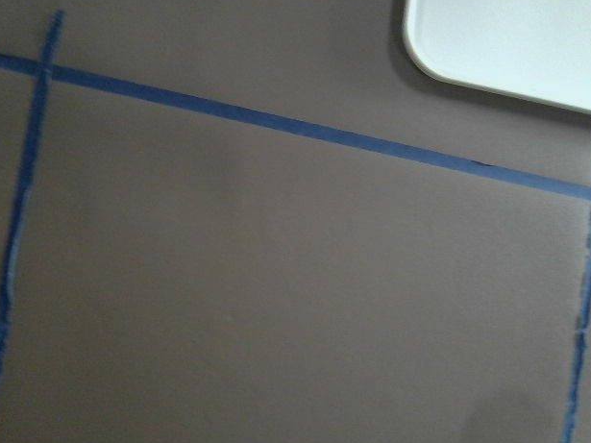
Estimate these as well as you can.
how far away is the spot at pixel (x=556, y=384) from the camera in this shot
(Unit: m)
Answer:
0.334 m
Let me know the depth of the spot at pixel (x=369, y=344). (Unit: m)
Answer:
0.314 m
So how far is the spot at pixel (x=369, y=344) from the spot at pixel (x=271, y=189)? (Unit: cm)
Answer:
12.8 cm
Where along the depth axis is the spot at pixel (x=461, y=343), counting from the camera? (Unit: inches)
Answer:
12.7 in
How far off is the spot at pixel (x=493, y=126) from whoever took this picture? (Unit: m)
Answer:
0.330 m
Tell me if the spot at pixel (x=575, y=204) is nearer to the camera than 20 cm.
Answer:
No
